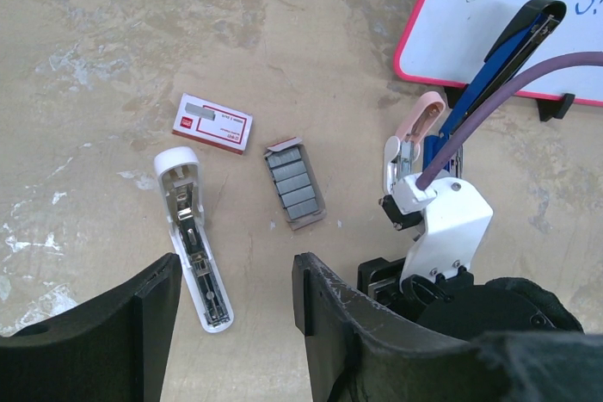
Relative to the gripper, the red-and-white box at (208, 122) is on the left.
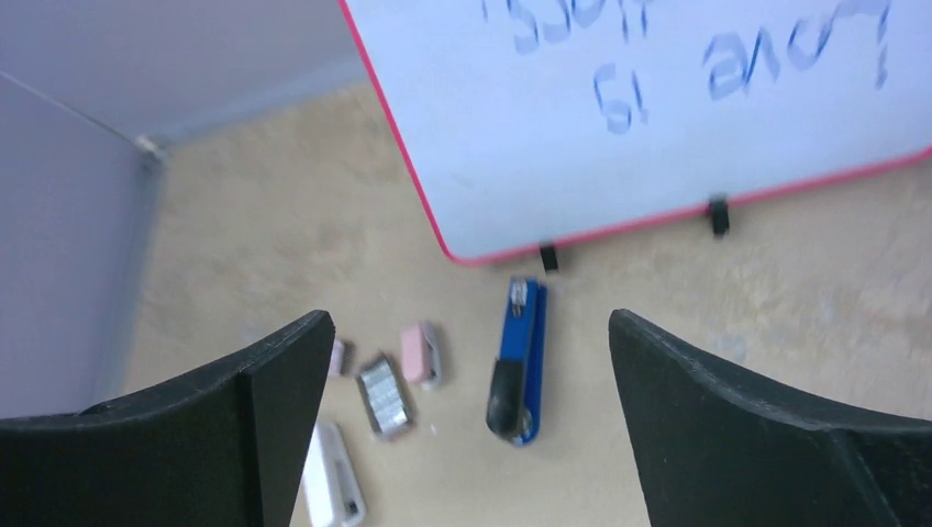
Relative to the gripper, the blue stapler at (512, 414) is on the right.
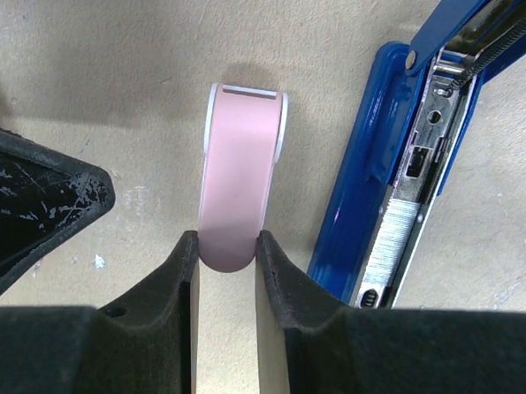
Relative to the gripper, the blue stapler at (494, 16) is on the right.
